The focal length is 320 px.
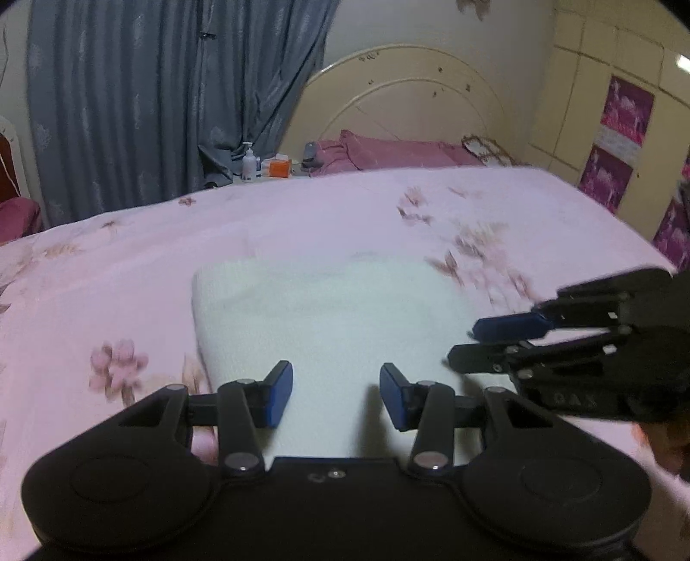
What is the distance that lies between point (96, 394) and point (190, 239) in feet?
0.603

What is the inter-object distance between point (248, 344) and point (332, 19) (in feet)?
4.969

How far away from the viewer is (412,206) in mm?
418

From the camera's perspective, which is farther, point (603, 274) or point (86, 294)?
point (603, 274)

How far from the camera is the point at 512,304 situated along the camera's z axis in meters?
0.289

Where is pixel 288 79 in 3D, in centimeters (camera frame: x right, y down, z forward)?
(-21.2, -91.5, 114.1)

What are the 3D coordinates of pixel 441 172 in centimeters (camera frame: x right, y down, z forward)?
(19.2, -22.3, 54.3)

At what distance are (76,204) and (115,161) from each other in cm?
25.7

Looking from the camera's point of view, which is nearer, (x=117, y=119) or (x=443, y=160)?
(x=117, y=119)

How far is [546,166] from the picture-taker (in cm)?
200.2

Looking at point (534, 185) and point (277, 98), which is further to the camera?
point (277, 98)

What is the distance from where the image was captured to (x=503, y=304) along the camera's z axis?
0.943 feet

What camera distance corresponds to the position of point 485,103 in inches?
65.57

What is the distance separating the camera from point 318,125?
1.385m

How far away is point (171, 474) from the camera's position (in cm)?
5.0

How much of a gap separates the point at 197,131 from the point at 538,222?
1262 mm

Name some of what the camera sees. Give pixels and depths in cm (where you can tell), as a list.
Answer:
- white folded cloth [328,319]
- pink floral bedsheet [130,259]: 26.0 cm

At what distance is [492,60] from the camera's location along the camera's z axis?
4.809 feet
